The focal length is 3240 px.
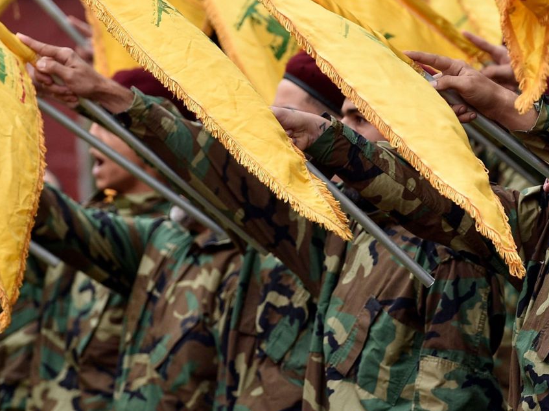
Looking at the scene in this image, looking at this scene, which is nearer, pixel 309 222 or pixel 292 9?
pixel 292 9

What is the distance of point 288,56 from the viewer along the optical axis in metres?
12.5

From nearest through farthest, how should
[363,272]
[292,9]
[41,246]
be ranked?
[292,9] < [363,272] < [41,246]

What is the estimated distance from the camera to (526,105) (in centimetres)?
687

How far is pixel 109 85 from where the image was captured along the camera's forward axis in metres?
8.51

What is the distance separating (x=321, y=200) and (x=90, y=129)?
551cm

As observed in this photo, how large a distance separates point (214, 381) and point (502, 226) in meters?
3.82

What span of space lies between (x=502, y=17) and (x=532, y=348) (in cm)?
120

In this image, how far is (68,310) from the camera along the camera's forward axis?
1247 cm

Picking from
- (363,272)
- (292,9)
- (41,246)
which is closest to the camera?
(292,9)

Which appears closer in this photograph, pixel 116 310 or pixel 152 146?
pixel 152 146

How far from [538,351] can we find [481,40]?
2.52 metres

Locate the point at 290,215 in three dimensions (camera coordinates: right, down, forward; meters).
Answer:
(0.05, 0.03, 9.50)

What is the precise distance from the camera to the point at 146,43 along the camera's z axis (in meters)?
8.29

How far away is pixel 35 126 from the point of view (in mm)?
9041

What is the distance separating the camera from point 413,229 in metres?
8.68

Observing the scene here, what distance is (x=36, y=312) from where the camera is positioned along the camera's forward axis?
43.0ft

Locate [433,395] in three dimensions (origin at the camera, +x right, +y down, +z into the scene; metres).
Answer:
(0.43, 0.51, 8.68)

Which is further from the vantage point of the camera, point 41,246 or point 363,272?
point 41,246

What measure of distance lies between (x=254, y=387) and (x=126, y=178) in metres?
2.48

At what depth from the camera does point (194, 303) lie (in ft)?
35.5

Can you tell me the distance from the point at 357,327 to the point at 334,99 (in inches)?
45.0

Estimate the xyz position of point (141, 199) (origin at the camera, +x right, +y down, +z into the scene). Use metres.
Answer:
(-0.51, -0.02, 12.56)
